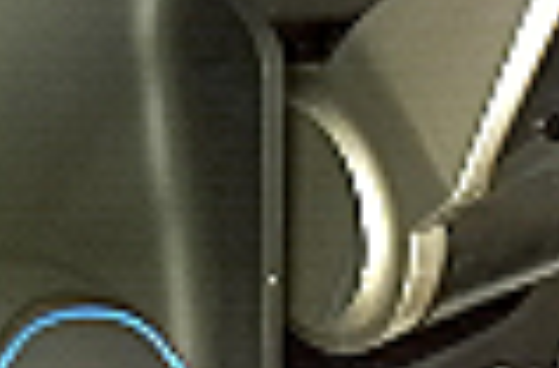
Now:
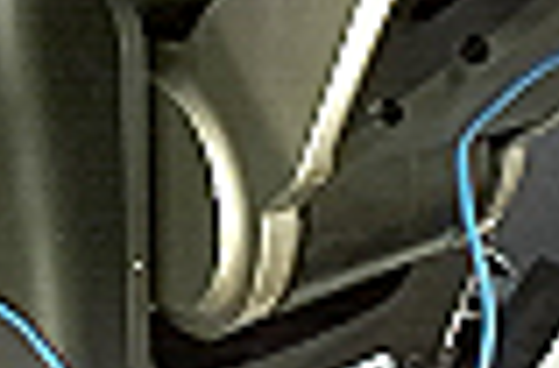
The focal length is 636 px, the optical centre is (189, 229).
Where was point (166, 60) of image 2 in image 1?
[304, 81]
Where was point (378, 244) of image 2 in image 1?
[521, 258]
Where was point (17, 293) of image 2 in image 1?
[151, 308]
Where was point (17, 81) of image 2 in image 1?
[155, 105]
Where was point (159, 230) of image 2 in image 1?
[293, 245]
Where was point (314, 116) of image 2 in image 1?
[477, 130]
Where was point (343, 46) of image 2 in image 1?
[506, 62]
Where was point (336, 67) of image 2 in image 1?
[499, 81]
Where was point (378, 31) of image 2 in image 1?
[541, 52]
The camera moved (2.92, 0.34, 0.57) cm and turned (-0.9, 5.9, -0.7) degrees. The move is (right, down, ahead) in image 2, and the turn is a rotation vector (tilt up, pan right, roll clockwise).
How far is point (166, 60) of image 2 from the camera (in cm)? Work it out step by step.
Match in image 1: (304, 81)
Lens distortion: small
Corrected for the turn = (304, 81) rotated by (0.9, -5.9, 0.7) degrees = (240, 73)
Shift in x = 240 - 166 = 74 px
Pixels from centre = 240 - 189 = 51 px
Depth = (focal length × move right - pixels from centre × move ahead) / shift = (636 × 2.92 - 51 × 0.57) / 74 = (1857.12 - 29.07) / 74 = 1828.05 / 74 = 24.7 cm
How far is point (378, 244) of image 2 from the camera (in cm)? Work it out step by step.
Match in image 1: (521, 258)
Lens distortion: small
Corrected for the turn = (521, 258) rotated by (0.9, -5.9, 0.7) degrees = (441, 250)
Shift in x = 441 - 378 = 63 px
Pixels from centre = 441 - 189 = 252 px
Depth = (focal length × move right - pixels from centre × move ahead) / shift = (636 × 2.92 - 252 × 0.57) / 63 = (1857.12 - 143.64) / 63 = 1713.48 / 63 = 27.2 cm
